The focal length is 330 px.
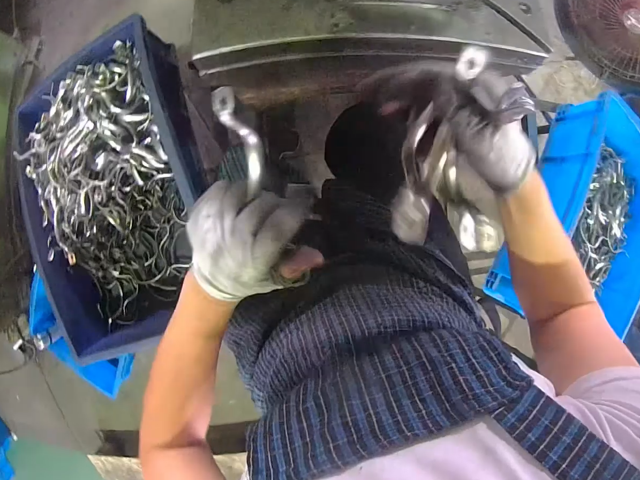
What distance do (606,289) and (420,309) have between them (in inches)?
20.63

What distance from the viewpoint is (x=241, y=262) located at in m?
0.22

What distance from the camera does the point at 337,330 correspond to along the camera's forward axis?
339 mm

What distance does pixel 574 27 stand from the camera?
0.52m

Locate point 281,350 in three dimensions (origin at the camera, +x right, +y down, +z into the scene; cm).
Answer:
(-4.8, 12.8, 37.3)

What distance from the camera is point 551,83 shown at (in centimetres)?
103.7

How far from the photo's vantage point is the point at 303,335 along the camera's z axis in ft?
1.18

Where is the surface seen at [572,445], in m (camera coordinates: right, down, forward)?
(0.142, 0.122, 0.121)

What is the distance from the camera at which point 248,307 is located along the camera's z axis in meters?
0.44

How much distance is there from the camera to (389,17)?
288mm

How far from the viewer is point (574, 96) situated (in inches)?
40.15

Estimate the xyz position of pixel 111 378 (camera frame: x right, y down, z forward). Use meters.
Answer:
(-0.741, 0.452, 0.893)

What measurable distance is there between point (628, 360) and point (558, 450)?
143mm

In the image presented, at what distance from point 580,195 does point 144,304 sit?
82.2cm

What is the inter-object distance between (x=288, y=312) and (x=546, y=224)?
0.32m

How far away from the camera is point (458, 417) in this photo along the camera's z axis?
17.0cm
